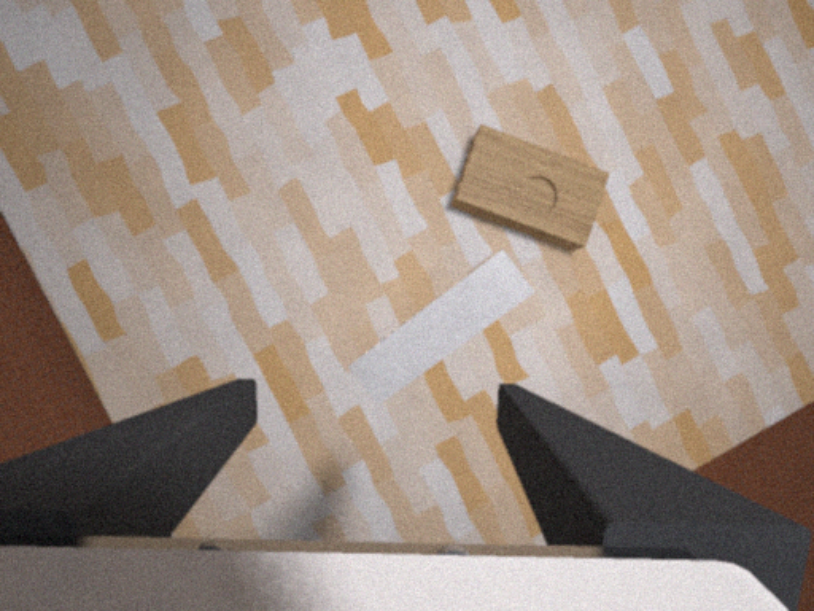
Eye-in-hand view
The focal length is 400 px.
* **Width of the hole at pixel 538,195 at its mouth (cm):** 3
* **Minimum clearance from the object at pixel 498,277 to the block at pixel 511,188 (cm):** 3
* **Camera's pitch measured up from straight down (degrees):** 5
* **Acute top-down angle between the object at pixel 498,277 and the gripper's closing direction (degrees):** 39
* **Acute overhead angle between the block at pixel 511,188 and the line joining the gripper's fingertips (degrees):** 18
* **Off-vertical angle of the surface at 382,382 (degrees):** 75
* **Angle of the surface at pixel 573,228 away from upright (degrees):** 90
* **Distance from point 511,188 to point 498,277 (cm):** 8
